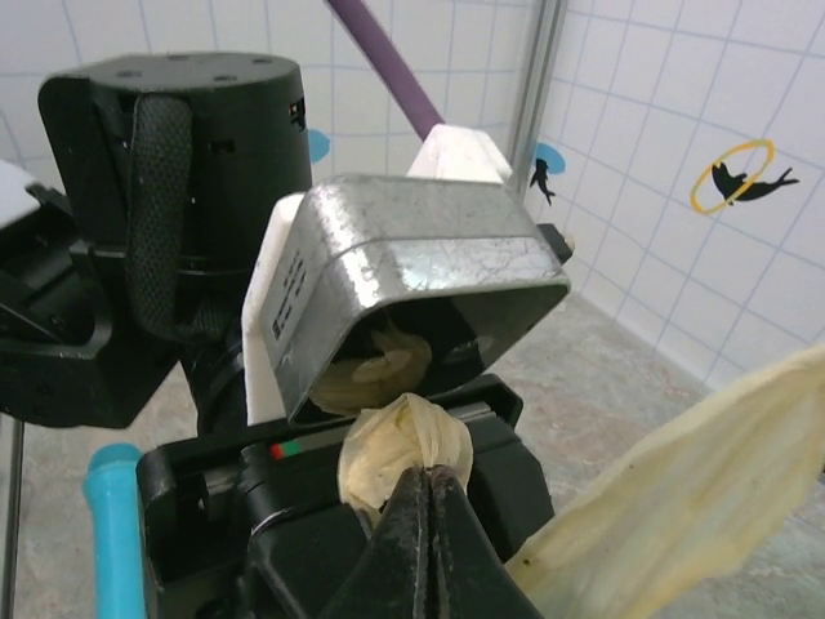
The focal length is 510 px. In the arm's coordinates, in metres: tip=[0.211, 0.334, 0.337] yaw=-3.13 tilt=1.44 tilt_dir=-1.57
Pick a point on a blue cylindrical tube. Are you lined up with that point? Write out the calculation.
Blue cylindrical tube: at (110, 486)
Spot straight below the gripper: (428, 494)
Error right in the picture ≈ -0.228 m
Error up in the picture ≈ 0.190 m
Picture right, in the arm's axes = (cos(yaw), sin(yaw)) = (cos(-3.13), sin(-3.13)) = (-1.000, -0.012)
Picture up, in the arm's axes = (-sin(yaw), cos(yaw)) = (0.012, -1.000)
Move = error right × picture right + error up × picture up = -0.228 × (-1.000, -0.012) + 0.190 × (0.012, -1.000) = (0.230, -0.187) m
Goal = tip + move = (0.211, 0.334) + (0.230, -0.187) = (0.441, 0.147) m
Distance to move = √(0.230² + (-0.187)²) = 0.296 m
Lined up (within 0.02 m)? 0.296 ≥ 0.02, so no
